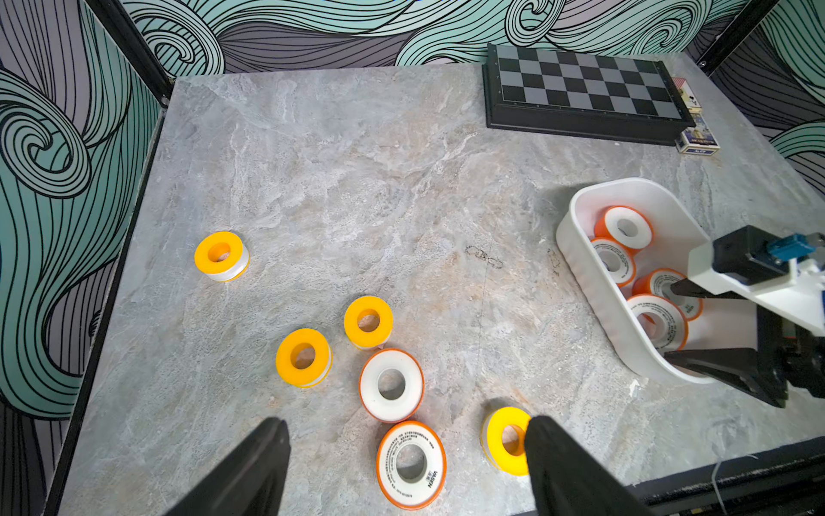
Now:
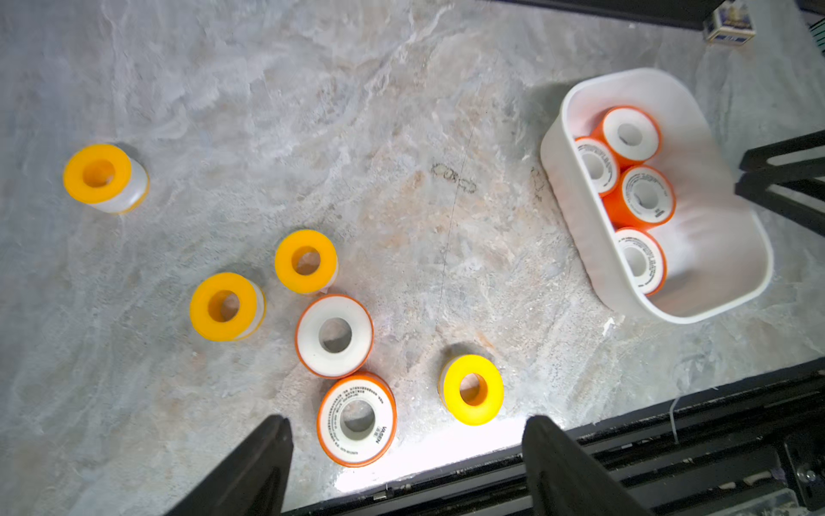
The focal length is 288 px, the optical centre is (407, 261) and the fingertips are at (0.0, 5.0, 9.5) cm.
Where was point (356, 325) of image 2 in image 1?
[409, 375]
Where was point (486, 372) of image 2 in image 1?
[524, 424]
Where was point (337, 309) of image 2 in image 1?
[394, 362]
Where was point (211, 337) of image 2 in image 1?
[291, 382]
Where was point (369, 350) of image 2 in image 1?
[420, 398]
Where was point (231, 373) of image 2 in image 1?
[301, 416]
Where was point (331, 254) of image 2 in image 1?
[388, 316]
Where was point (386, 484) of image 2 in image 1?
out of view
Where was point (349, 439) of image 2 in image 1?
[403, 482]
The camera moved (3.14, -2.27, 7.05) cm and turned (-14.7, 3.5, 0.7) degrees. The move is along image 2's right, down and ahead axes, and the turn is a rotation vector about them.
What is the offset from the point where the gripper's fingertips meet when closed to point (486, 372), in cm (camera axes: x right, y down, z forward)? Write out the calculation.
Same point in image 1: (524, 424)
Lens distortion: small, but non-square pixels can throw off triangulation
Depth ≈ 27.7 cm
Right of the camera ≈ 7.6 cm
Down from the camera ≈ 10.0 cm
From the fingertips = (right, down, depth) − fingertips = (7.6, 10.0, 27.7) − (0.0, 5.0, 9.5) = (7.6, 5.0, 18.2) cm
Between the fingers? no
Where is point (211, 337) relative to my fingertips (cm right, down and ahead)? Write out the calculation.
Same point in image 1: (291, 382)
Lens distortion: small
Without the rotation = (291, 382) rotated by (14.7, -3.5, -0.7) degrees = (280, 305)
Shift in x = 280 − 211 = 69 px
Pixels from centre = 280 − 407 = -127 px
Depth = (focal length × move right − pixels from centre × move ahead) ÷ shift = (288 × 3.14 − (-127) × 7.05) ÷ 69 = (904.32 − (-895.35)) ÷ 69 = 1799.67 ÷ 69 = 26.1 cm
Right of the camera ≈ -17.8 cm
Down from the camera ≈ 6.4 cm
From the fingertips = (right, down, depth) − fingertips = (-17.8, 6.4, 26.1) − (0.0, 5.0, 9.5) = (-17.8, 1.4, 16.6) cm
Between the fingers? no
